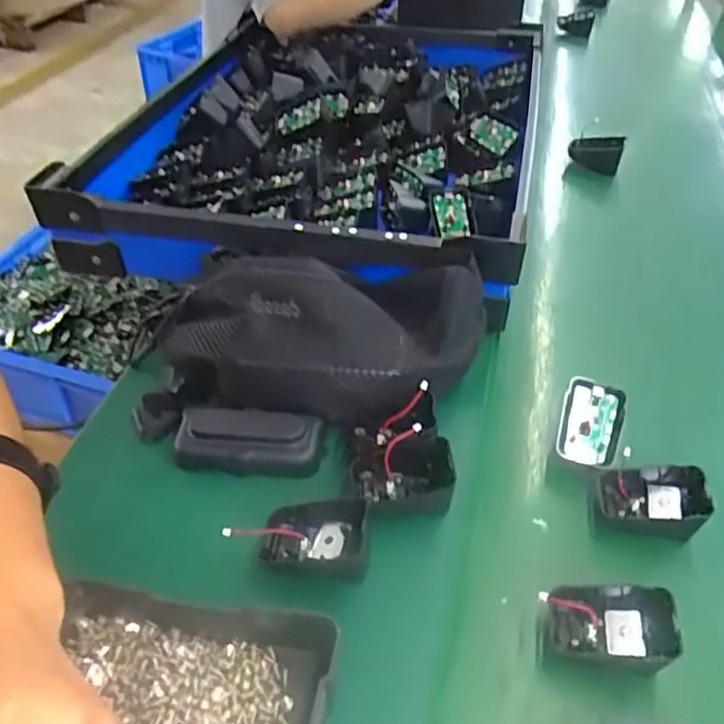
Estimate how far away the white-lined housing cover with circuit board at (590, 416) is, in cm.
51.1
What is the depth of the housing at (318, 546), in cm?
42.7
